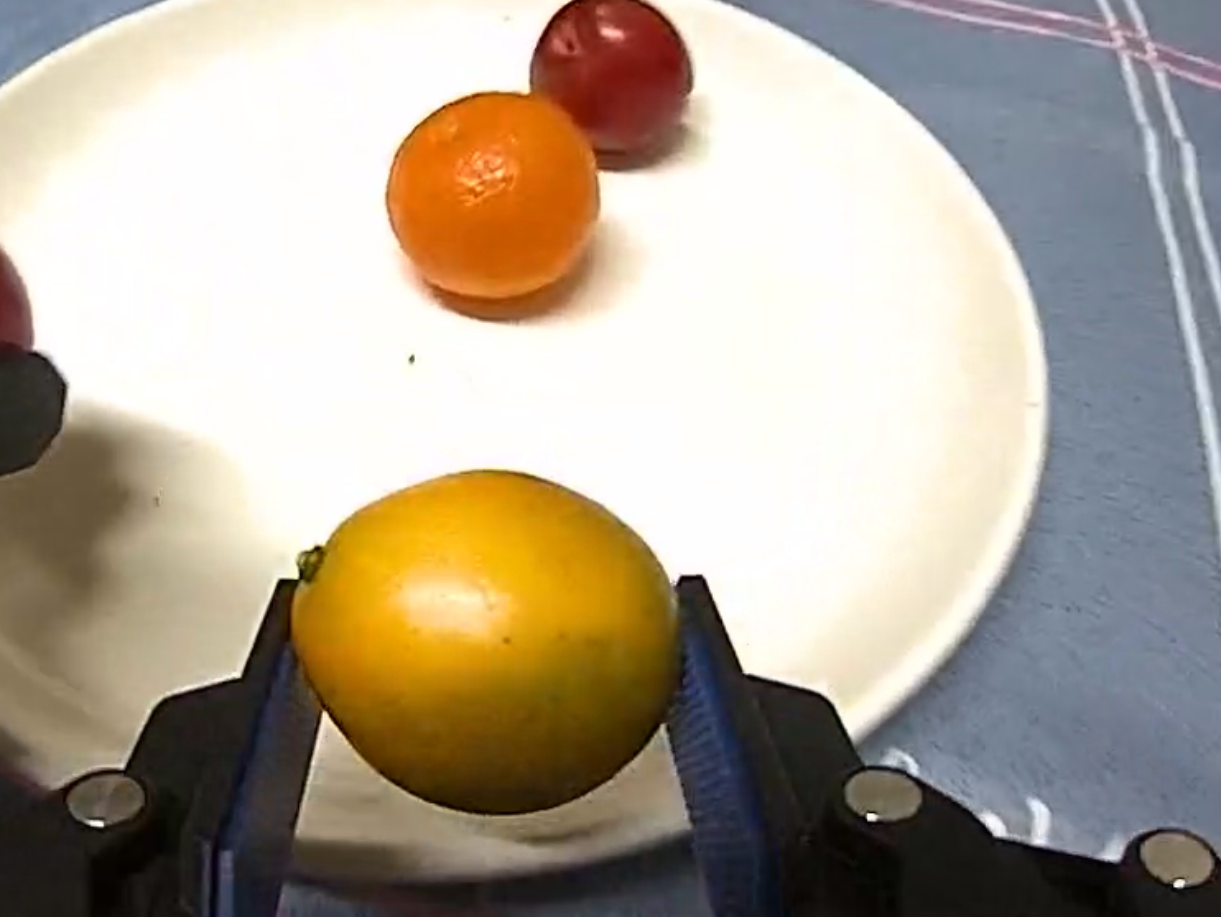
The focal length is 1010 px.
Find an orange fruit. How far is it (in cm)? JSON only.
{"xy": [489, 193], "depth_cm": 19.9}
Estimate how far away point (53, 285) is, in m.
0.23
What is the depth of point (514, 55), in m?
0.28
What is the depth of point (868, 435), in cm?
19.1
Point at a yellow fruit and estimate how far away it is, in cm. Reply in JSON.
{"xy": [479, 624], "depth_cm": 9.4}
